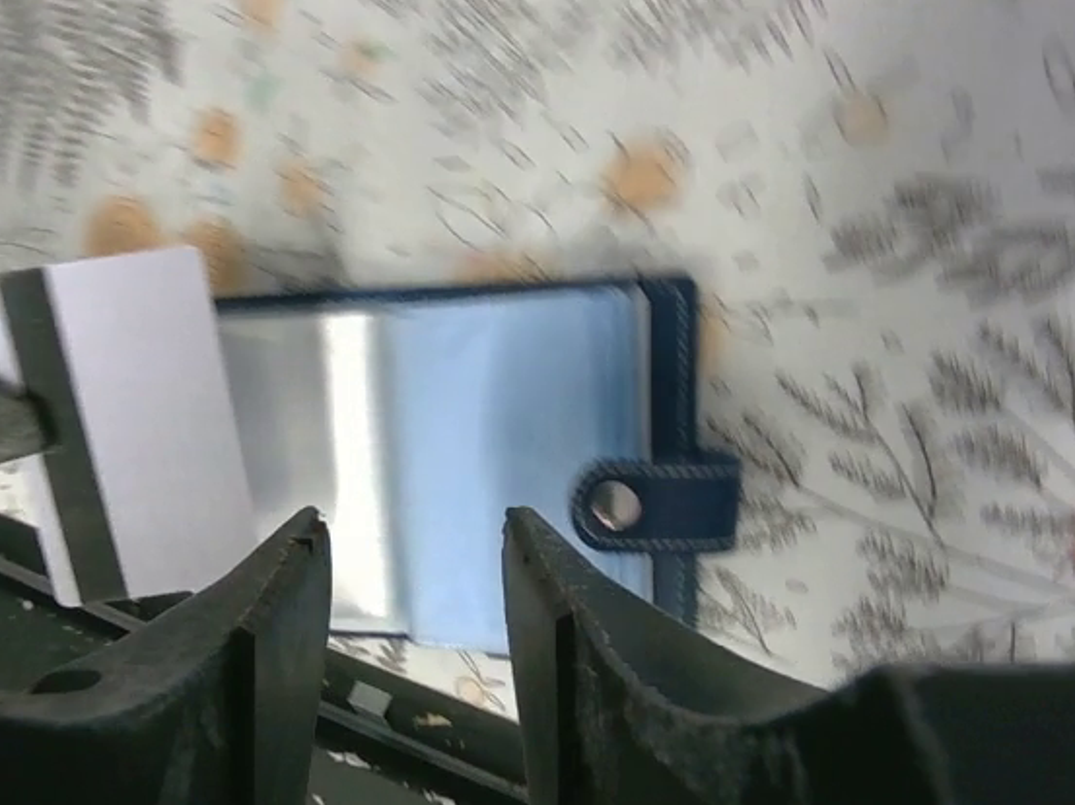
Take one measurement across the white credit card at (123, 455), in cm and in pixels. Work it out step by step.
Real span ≈ 8.4 cm
Edge pixels: (85, 260), (150, 594)
Span in pixels = √((150 − 85)² + (594 − 260)²) = 340 px
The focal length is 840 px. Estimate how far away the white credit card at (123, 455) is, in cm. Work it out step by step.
Distance from the camera = focal length × real span / span in pixels = 840 × 8.4 / 340 = 20.8 cm
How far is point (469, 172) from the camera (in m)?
0.226
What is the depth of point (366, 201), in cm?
24.3
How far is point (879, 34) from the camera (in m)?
0.177
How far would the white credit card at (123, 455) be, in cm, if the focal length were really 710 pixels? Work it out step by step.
Distance from the camera = focal length × real span / span in pixels = 710 × 8.4 / 340 = 17.5 cm
